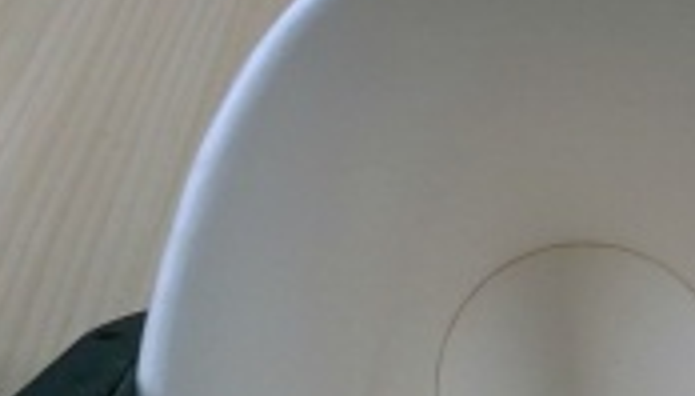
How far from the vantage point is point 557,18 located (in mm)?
84

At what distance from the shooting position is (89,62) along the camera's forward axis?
37.9 centimetres

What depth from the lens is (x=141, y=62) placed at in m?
0.372

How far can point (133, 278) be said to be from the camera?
0.292 meters

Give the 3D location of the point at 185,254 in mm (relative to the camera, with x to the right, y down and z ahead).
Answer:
(-14, 5, 78)

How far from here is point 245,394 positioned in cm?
8.3

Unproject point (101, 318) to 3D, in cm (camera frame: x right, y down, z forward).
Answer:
(-7.6, 3.9, 28.4)

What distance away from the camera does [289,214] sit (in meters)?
0.085

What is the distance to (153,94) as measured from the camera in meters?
0.357

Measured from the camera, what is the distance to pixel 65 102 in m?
0.365

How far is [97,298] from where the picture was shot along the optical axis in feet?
0.953
